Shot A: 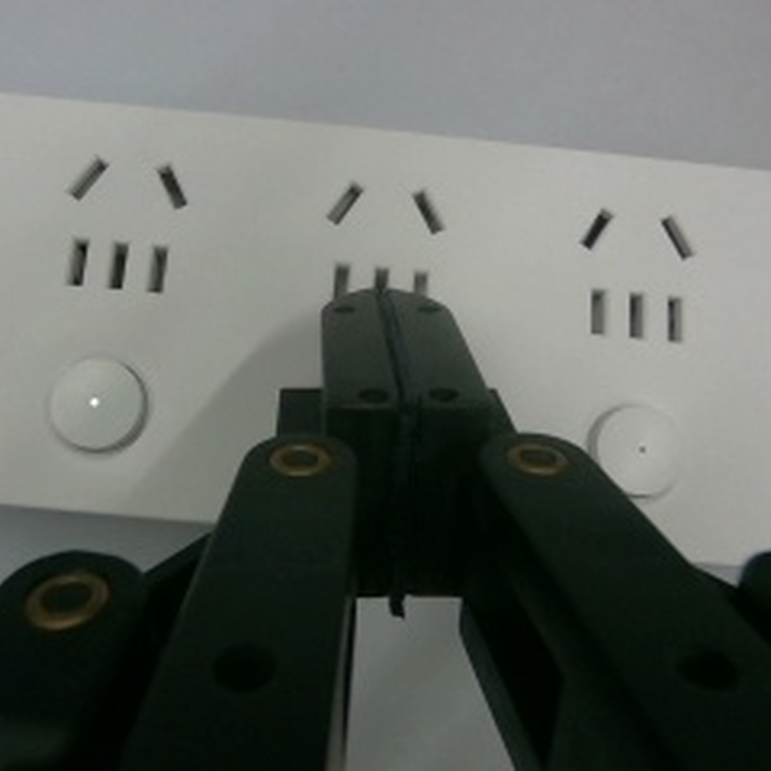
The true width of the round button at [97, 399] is 1.5 cm.
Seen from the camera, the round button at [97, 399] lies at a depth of 10.7 cm.
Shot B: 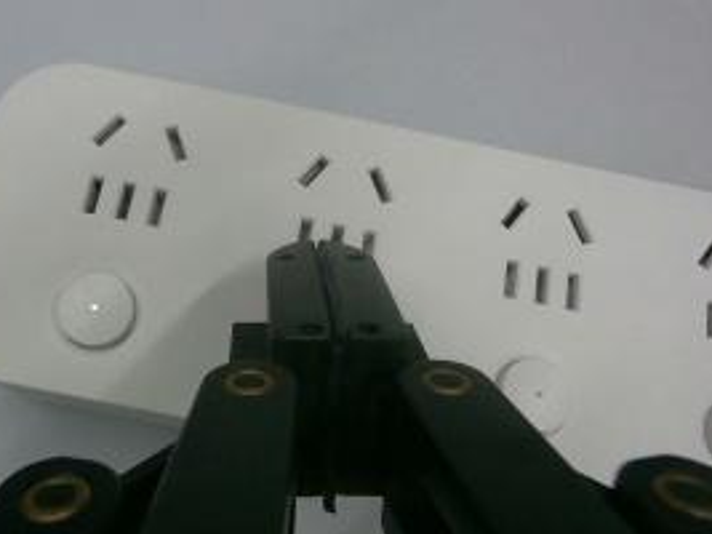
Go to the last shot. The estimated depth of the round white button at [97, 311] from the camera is 10.8 cm.
